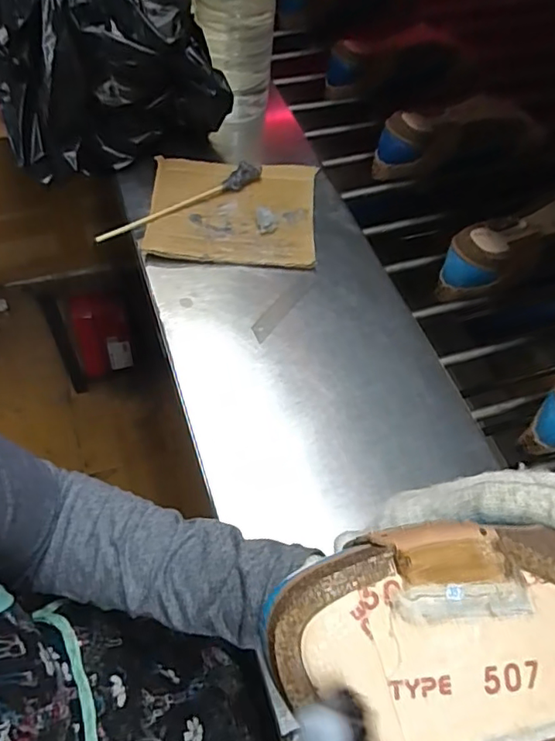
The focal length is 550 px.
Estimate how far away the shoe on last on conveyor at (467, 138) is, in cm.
70.1
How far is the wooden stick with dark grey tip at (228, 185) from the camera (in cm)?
58.0
